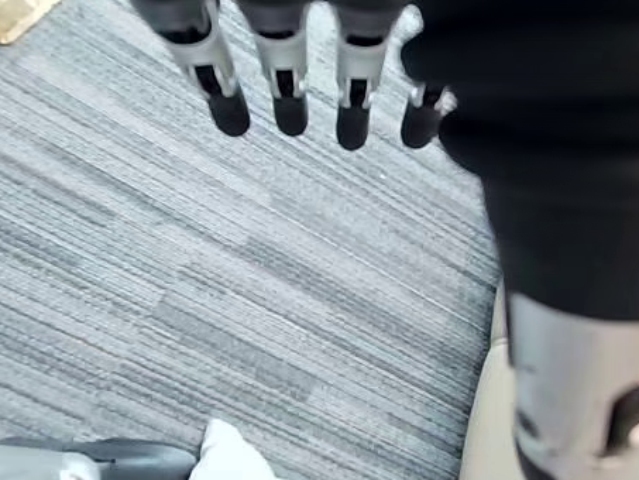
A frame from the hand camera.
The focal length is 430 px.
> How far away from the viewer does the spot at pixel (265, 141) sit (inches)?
24.1 inches.
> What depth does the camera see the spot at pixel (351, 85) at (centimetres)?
15.9 centimetres.
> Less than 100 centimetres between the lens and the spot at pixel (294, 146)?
Yes.
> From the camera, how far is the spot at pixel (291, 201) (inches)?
24.0 inches.
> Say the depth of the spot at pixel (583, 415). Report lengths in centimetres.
7.3 centimetres.
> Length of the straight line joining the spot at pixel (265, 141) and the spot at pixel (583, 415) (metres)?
0.579 metres.
